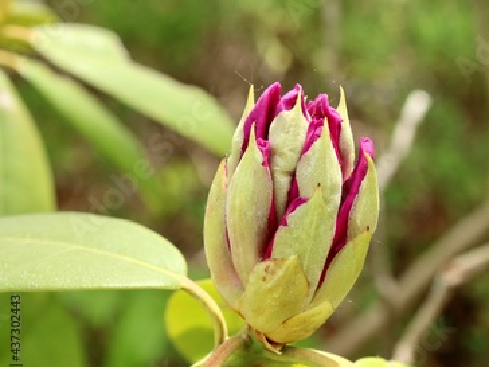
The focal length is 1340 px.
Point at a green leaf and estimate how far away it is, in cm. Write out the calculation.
Position in the image: (133, 82)
Edges: (34, 28), (230, 139)
Span in the image = sqrt((230 - 34)^2 + (139 - 28)^2) = 225 px
Physical span: about 4.5 cm
Distance from the camera = focal length * physical span / span in the image = 1340 * 4.5 / 225 = 26.8 cm
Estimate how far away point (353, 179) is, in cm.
17.1
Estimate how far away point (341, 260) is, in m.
0.169
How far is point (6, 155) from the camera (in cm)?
24.0
